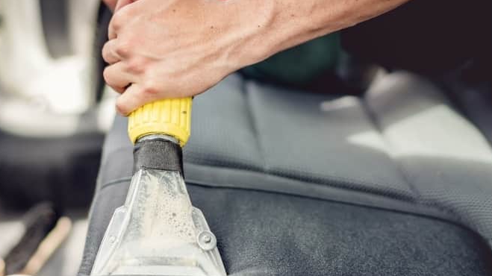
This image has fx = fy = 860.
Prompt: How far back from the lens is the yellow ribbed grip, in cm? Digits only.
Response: 69.7

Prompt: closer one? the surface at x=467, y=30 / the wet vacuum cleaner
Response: wet vacuum cleaner

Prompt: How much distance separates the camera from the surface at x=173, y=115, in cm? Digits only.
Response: 70.2

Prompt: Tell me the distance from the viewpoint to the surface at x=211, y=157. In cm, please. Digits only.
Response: 81.8

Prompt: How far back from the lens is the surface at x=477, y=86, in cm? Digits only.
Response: 97.1

